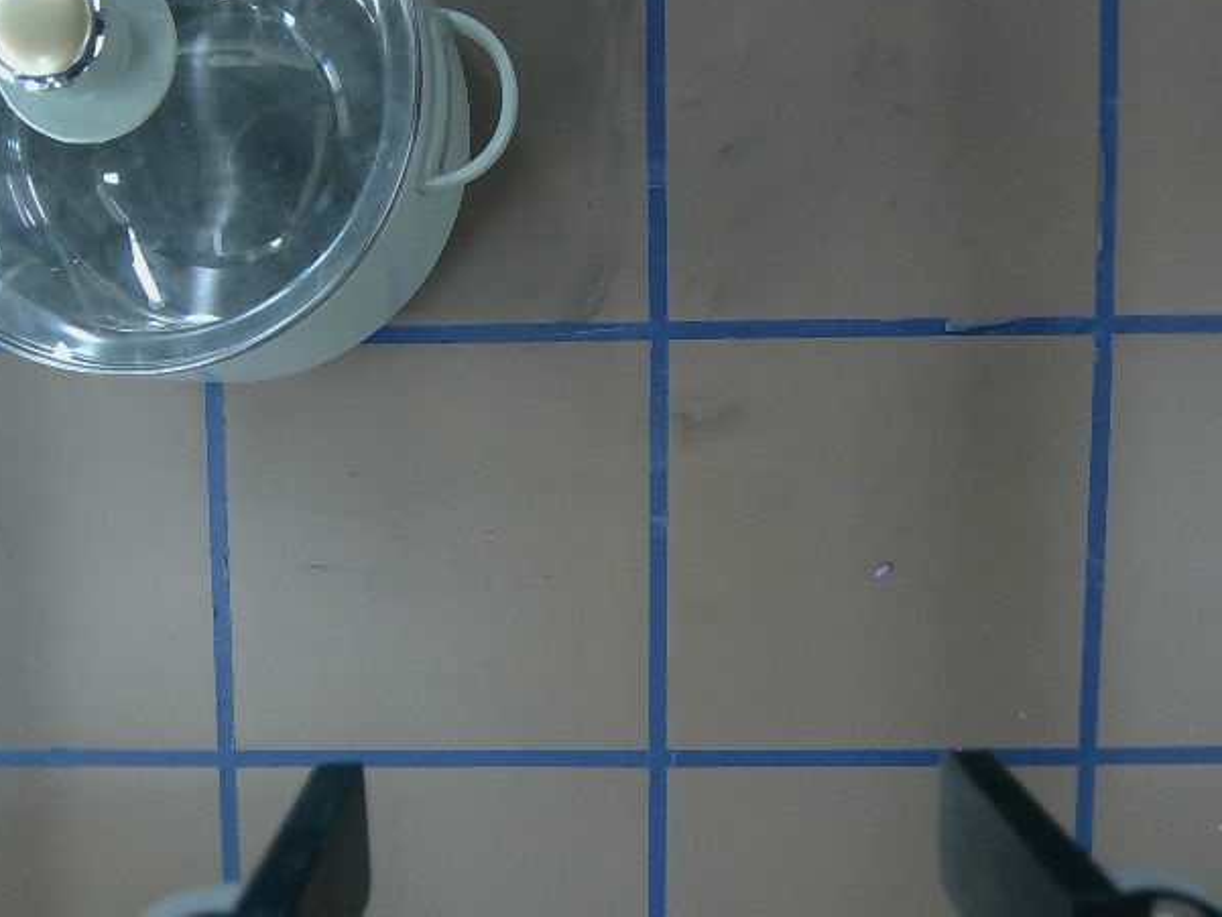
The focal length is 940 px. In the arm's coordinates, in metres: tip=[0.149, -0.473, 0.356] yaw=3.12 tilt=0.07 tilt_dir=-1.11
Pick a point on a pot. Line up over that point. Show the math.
Pot: pixel (120, 184)
Where the gripper would land: (623, 517)
Gap right in the image ≈ -0.227 m
Gap up in the image ≈ 0.165 m
Image right, in the arm's axes = (cos(yaw), sin(yaw)) = (cos(3.12), sin(3.12)) = (-1.000, 0.022)
Image up, in the arm's axes = (-sin(yaw), cos(yaw)) = (-0.022, -1.000)
Move = gap right × image right + gap up × image up = -0.227 × (-1.000, 0.022) + 0.165 × (-0.022, -1.000) = (0.223, -0.170) m
Goal = tip + move = (0.149, -0.473) + (0.223, -0.170) = (0.372, -0.643) m
Length of the move = √(0.223² + (-0.170)²) = 0.280 m
Lined up to begin with (within 0.02 m)? 0.280 ≥ 0.02, so no
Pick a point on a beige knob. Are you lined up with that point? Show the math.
Beige knob: pixel (35, 11)
Where the gripper would land: (623, 517)
Gap right in the image ≈ -0.195 m
Gap up in the image ≈ 0.196 m
Image right, in the arm's axes = (cos(yaw), sin(yaw)) = (cos(3.12), sin(3.12)) = (-1.000, 0.022)
Image up, in the arm's axes = (-sin(yaw), cos(yaw)) = (-0.022, -1.000)
Move = gap right × image right + gap up × image up = -0.195 × (-1.000, 0.022) + 0.196 × (-0.022, -1.000) = (0.191, -0.200) m
Goal = tip + move = (0.149, -0.473) + (0.191, -0.200) = (0.340, -0.673) m
Length of the move = √(0.191² + (-0.200)²) = 0.277 m
Lined up (within 0.02 m)? 0.277 ≥ 0.02, so no
